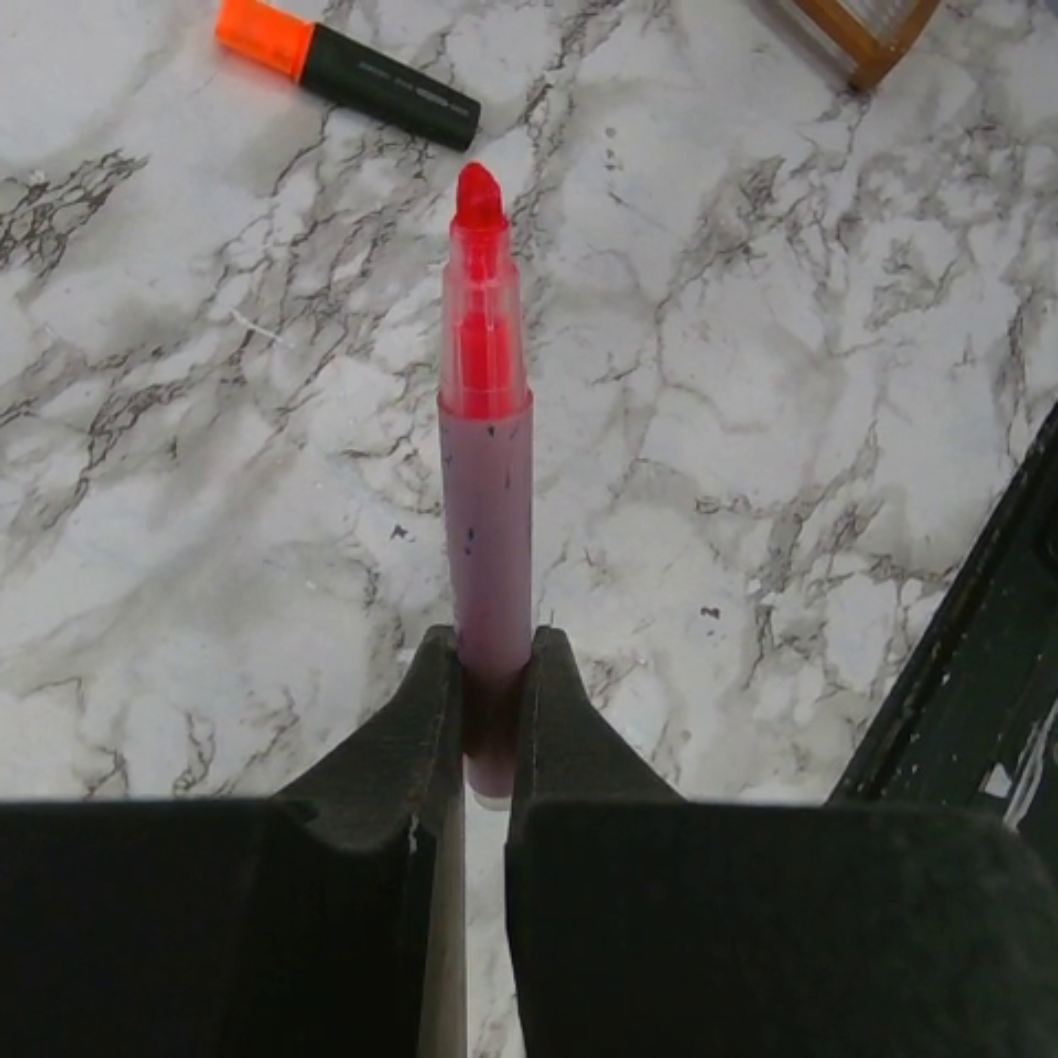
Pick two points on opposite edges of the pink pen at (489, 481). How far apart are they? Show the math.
Real size: about 1.1 cm
Opposite edges: (444, 481), (530, 481)
Size in the image = 530 - 444 = 86 px
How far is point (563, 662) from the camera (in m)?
0.127
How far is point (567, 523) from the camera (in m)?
0.355
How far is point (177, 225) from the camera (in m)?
0.322
